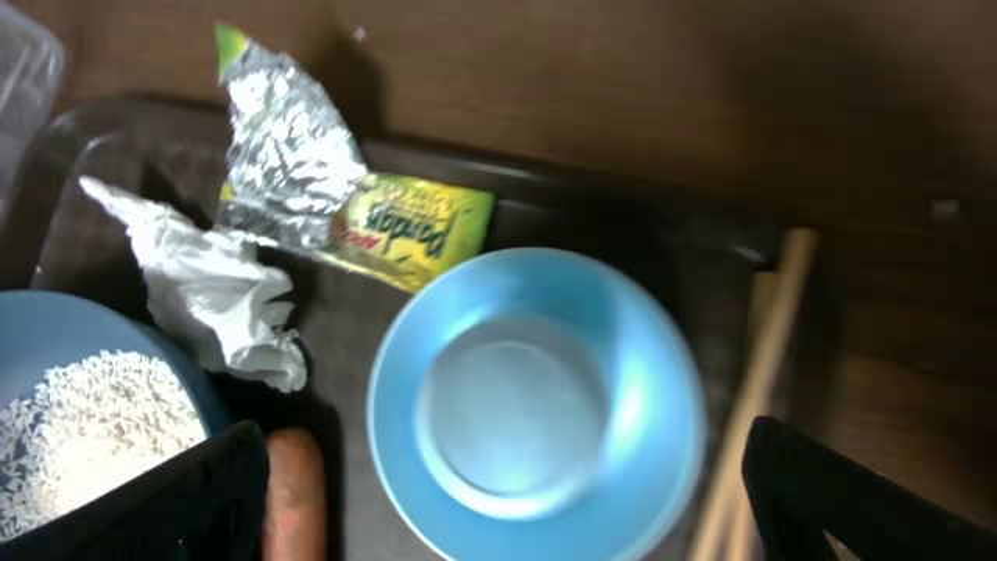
### Measure the sideways offset of the light-blue bowl seen at (x=538, y=418) from the jaws. In cm, please.
1.2 cm right

### In the wrist-mounted camera's frame, is an up or a down shift needed to point at the foil wrapper seen at (x=296, y=162)?
Up

### Where does the white tissue seen at (x=212, y=289) sit laterally compared with the fingertips, in cm?
13.0 cm left

### How far must the end effector move forward until its tips are level with the light-blue bowl seen at (x=538, y=418), in cm?
Roughly 4.1 cm

### Work out how far left or right the foil wrapper seen at (x=296, y=162) is from the claw. In cm, please.
9.3 cm left

